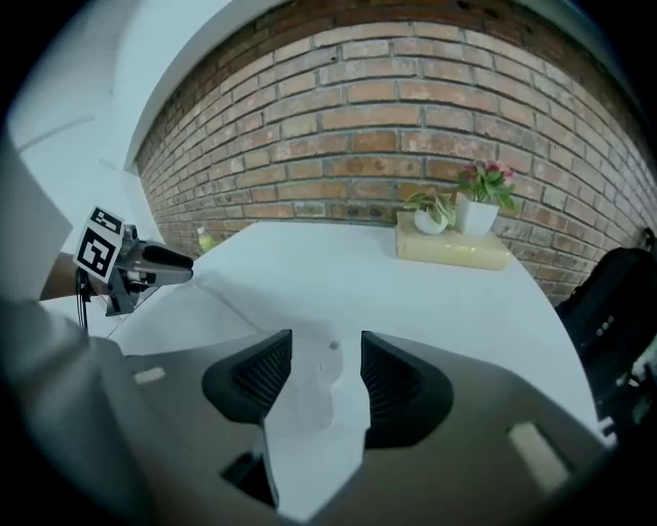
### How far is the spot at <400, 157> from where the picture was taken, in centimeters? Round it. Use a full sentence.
The spot at <400, 157> has a depth from the camera of 30 centimetres.

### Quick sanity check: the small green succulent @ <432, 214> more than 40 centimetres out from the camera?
No

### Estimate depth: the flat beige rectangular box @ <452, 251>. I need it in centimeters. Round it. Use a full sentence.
The flat beige rectangular box @ <452, 251> appears at a camera distance of 23 centimetres.

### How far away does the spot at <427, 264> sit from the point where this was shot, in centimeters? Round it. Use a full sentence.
The depth of the spot at <427, 264> is 25 centimetres.

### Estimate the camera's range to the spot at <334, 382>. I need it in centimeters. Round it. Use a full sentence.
Looking through the camera, the spot at <334, 382> is about 13 centimetres away.

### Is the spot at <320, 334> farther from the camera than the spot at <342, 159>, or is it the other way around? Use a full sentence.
Seen from the camera, of the spot at <320, 334> and the spot at <342, 159> the further one is the spot at <342, 159>.

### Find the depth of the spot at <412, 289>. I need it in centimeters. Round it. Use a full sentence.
Seen from the camera, the spot at <412, 289> lies at a depth of 21 centimetres.

